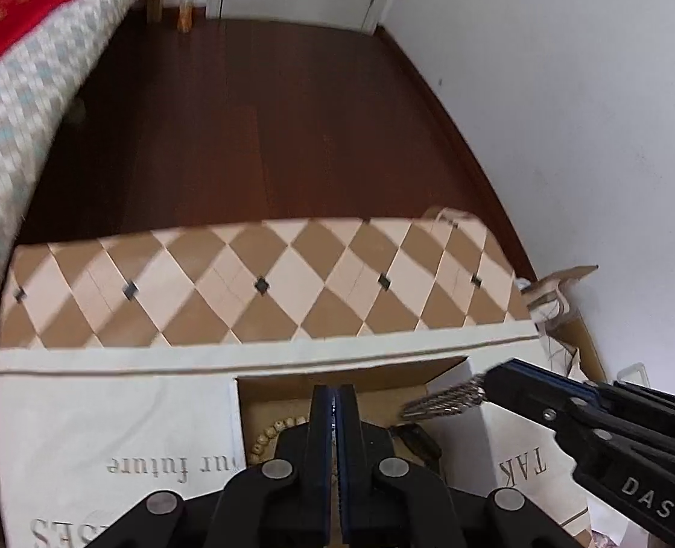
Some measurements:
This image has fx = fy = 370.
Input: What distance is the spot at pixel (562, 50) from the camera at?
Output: I'd estimate 77.2 centimetres.
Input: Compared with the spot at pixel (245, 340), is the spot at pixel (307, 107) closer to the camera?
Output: No.
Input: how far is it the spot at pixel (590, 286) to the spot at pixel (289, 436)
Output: I get 97.4 centimetres.
